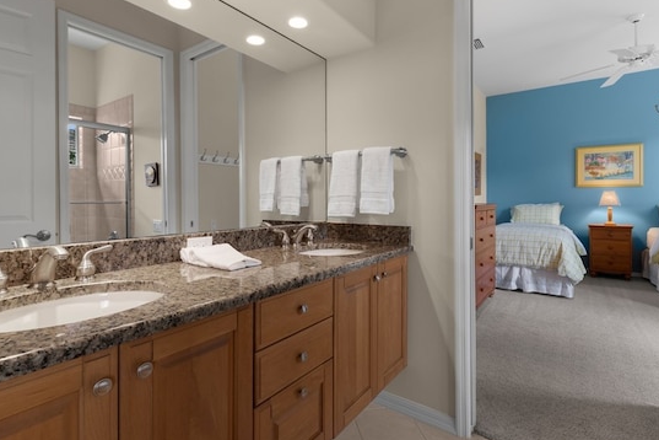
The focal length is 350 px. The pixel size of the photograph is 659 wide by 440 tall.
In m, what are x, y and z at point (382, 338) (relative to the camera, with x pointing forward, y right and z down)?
(1.66, 0.25, 0.55)

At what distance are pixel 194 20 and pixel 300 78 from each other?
745 millimetres

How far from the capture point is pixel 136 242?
4.25 ft

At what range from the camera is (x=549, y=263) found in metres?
3.92

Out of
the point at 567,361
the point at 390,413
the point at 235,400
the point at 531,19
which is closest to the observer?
the point at 235,400

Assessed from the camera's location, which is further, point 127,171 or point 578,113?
point 578,113

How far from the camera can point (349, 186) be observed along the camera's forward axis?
1985 millimetres

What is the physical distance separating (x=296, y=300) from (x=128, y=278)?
55 centimetres

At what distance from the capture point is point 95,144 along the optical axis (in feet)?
3.81

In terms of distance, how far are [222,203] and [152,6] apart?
86 cm

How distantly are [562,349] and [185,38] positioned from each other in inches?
124

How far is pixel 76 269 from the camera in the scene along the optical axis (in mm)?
1112

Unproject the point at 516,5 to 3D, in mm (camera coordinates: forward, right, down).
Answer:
(3224, 1776, -2042)

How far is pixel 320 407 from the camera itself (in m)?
1.28

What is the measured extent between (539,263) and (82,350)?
14.4 ft

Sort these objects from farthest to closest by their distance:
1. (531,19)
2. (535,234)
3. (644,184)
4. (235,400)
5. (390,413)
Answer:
(644,184) → (535,234) → (531,19) → (390,413) → (235,400)

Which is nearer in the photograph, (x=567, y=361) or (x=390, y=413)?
(x=390, y=413)

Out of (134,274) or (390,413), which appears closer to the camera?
(134,274)

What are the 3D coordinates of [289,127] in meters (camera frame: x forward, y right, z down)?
(2.10, -0.25, -0.57)

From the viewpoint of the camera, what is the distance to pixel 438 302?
1817 millimetres

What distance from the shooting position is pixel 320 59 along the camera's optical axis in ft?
6.97

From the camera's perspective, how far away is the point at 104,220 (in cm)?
122

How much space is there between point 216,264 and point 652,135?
20.6ft
